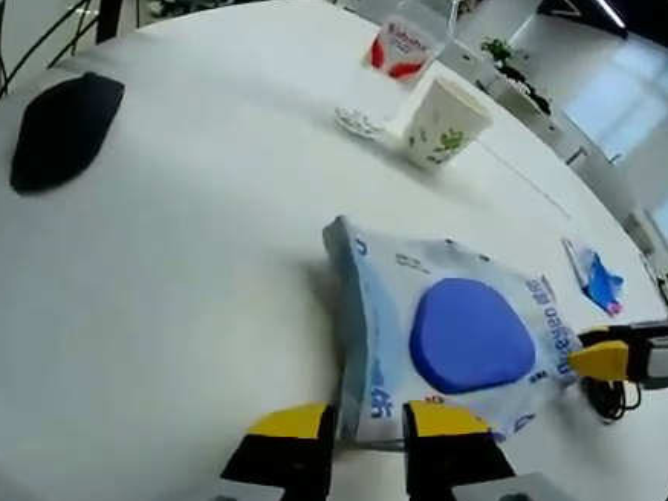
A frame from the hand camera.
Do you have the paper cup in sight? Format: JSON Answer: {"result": true}
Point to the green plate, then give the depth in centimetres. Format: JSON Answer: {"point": null, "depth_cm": null}
